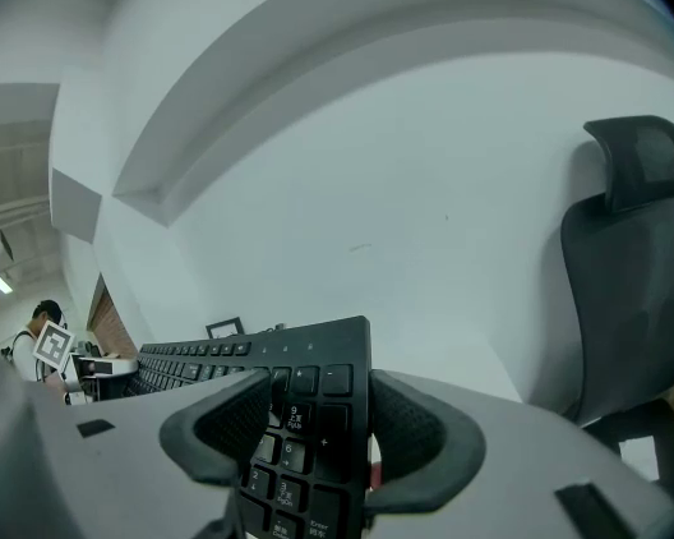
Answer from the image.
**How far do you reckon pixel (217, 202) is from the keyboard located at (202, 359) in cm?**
About 45.0 cm.

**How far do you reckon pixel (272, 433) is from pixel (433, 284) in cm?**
About 32.5 cm.

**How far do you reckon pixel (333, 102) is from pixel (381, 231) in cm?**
About 28.8 cm.

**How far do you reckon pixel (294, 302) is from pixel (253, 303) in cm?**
About 11.9 cm.

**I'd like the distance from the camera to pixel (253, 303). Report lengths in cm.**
About 45.0 cm.

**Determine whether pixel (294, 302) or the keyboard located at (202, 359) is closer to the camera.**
The keyboard located at (202, 359).

